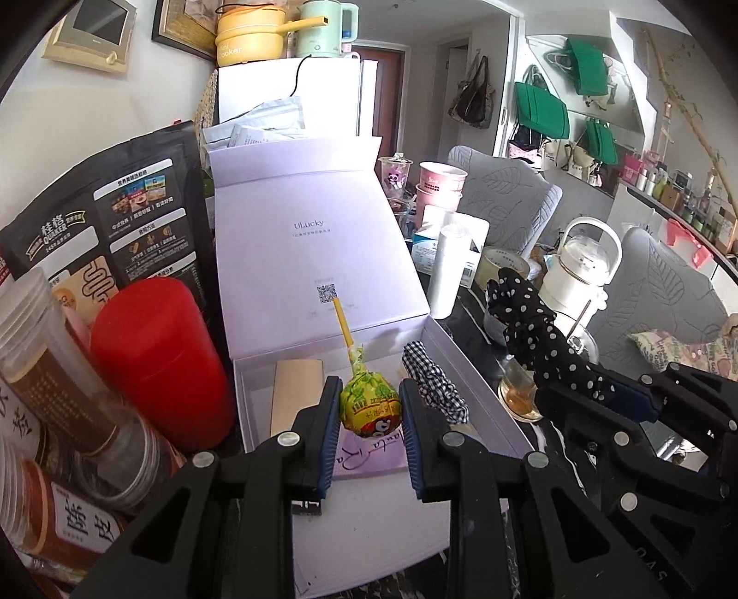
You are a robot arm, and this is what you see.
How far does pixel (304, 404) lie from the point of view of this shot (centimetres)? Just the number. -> 22.1
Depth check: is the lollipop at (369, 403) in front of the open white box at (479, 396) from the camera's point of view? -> Yep.
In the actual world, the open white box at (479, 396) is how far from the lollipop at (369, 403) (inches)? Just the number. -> 7.7
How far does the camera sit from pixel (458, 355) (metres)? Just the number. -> 0.284
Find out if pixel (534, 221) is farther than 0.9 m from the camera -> Nope.
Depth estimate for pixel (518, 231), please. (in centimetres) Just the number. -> 56.9
